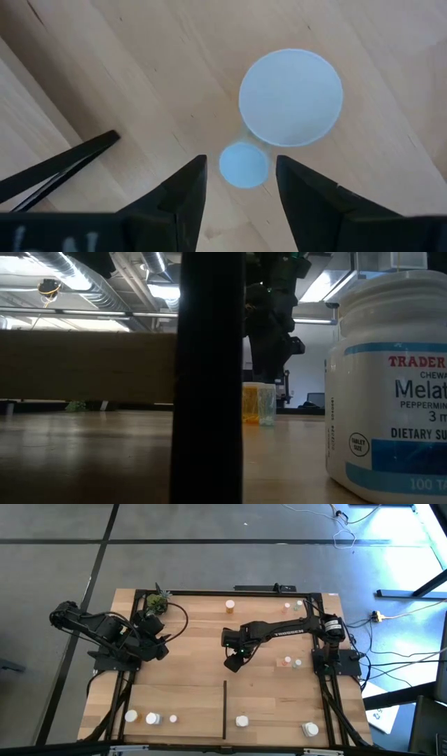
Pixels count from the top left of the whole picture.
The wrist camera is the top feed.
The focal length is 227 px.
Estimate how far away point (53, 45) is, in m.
0.199
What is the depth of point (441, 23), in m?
0.134
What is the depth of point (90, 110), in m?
0.208
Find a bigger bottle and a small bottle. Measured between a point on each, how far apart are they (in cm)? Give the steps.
Bigger bottle: at (291, 97), depth ≈ 10.1 cm
Small bottle: at (243, 166), depth ≈ 11.9 cm
Difference in the image plane ≈ 3.9 cm
Depth difference = 11.9 - 10.1 = 1.8 cm
Straight-line distance = √(difference in the image plane² + depth difference²) = √(3.9² + 1.8²) = 4.3 cm
